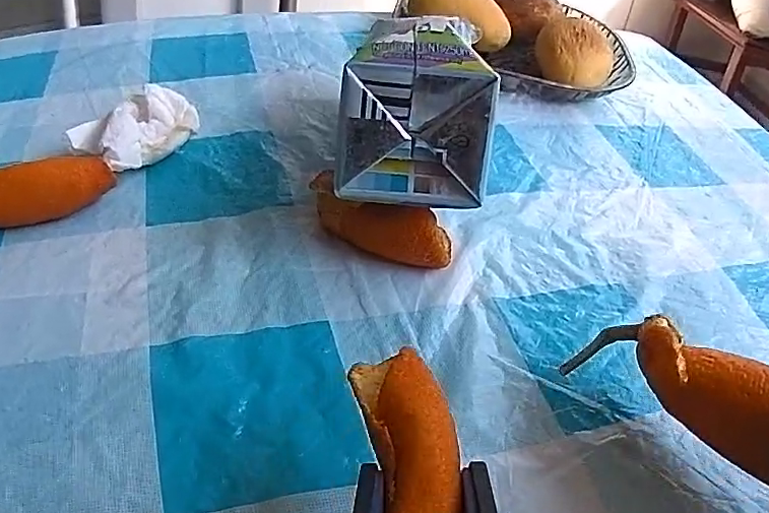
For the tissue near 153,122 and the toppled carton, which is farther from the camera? tissue
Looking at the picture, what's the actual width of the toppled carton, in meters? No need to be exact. 0.04
